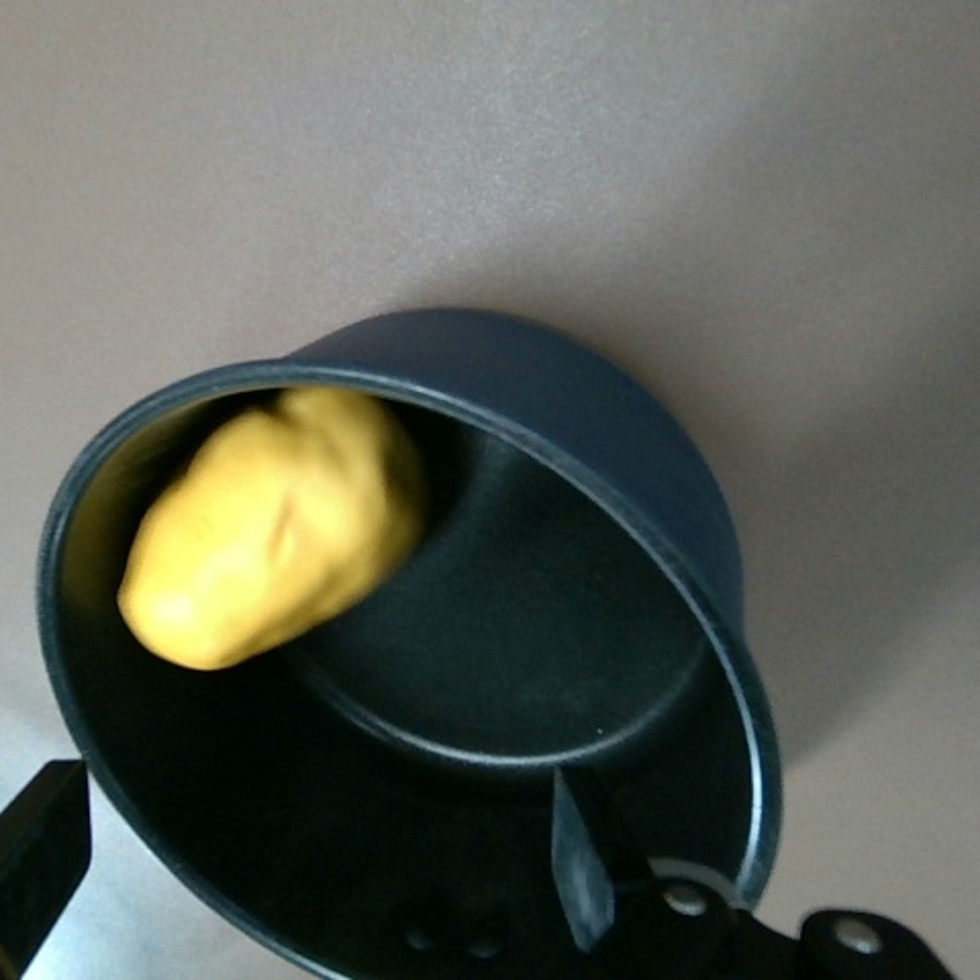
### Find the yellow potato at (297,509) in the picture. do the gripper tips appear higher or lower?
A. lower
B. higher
A

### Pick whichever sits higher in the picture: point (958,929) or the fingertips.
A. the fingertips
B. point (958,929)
A

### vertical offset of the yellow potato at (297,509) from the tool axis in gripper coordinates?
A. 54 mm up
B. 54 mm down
A

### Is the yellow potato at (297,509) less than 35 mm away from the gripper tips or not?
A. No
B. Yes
A

